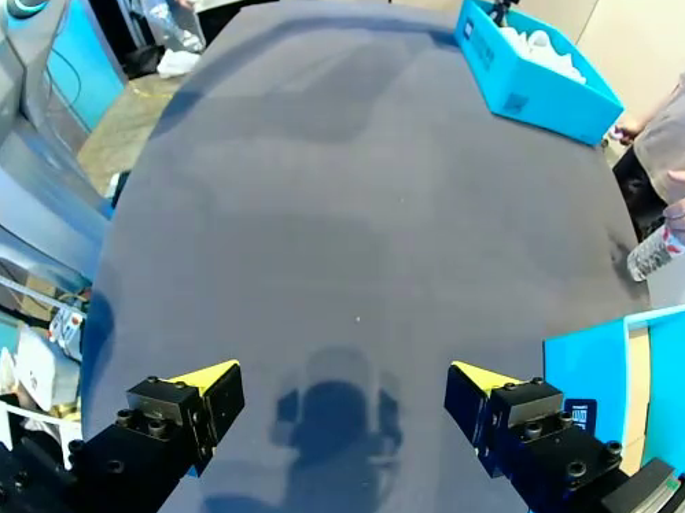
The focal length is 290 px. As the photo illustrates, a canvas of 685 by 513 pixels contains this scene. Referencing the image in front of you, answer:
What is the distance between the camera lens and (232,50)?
1.749 ft

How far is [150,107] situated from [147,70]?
69.9cm

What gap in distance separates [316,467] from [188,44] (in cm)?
263.5

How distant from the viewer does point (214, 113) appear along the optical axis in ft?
1.437

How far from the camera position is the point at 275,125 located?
1.378 ft

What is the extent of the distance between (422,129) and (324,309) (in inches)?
12.48

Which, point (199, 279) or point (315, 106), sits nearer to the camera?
point (199, 279)

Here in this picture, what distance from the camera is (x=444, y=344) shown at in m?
0.300

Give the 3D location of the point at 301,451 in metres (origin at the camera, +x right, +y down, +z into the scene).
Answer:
(-0.045, 0.210, 0.257)

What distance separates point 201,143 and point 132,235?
0.185 meters

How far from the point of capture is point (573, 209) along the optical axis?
373 millimetres

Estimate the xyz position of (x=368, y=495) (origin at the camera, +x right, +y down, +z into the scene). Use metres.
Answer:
(0.028, 0.263, 0.236)

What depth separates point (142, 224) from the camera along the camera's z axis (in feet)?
1.167

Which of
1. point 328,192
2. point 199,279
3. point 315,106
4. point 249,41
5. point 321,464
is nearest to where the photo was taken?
point 321,464

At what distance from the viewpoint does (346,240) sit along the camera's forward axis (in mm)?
346

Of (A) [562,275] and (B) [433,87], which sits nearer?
(A) [562,275]

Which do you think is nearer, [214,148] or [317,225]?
[317,225]

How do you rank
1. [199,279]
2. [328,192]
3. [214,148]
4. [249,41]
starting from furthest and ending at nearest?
[249,41]
[214,148]
[328,192]
[199,279]

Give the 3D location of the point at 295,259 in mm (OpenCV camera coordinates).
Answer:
(-55, 4, 337)

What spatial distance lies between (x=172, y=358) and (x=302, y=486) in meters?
0.212

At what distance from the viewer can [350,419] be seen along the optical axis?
0.272 meters

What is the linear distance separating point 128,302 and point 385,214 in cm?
36.8

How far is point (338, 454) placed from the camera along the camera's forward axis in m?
0.256
